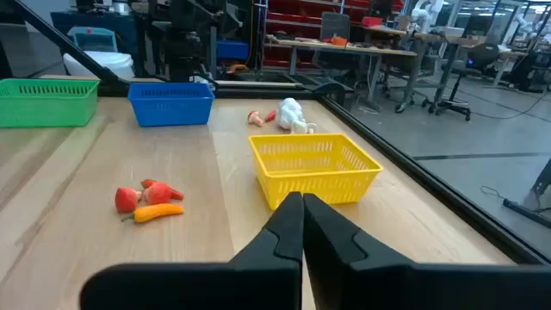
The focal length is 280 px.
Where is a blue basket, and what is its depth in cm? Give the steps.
Pixel: (169, 103)
Opposite edges: (132, 104), (211, 104)
Apparent span = 211 - 132 = 79 px
True span: about 13.6 cm
Depth = focal length * true span / apparent span = 280 * 13.6 / 79 = 48.2 cm
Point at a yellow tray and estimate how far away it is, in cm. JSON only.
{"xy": [316, 164], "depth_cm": 43.0}
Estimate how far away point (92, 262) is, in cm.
24.9
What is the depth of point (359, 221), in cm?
33.5
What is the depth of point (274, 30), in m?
3.593
